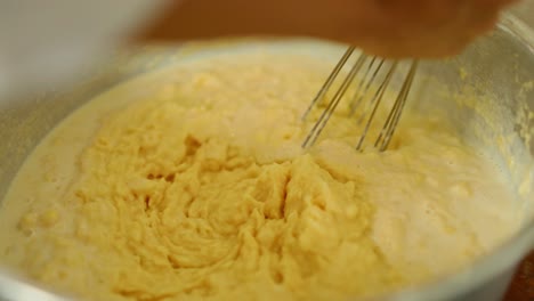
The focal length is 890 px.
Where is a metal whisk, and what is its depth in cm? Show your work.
Position in the image: (363, 97)
Edge pixels: (302, 143), (417, 62)
Size in the image = sqrt((417 - 302)^2 + (143 - 62)^2) = 141 px
Physical size: about 7.5 cm
Depth = focal length * physical size / size in the image = 890 * 7.5 / 141 = 47.3 cm
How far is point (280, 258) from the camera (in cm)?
38.4
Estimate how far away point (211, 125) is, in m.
0.459
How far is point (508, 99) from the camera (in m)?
0.441
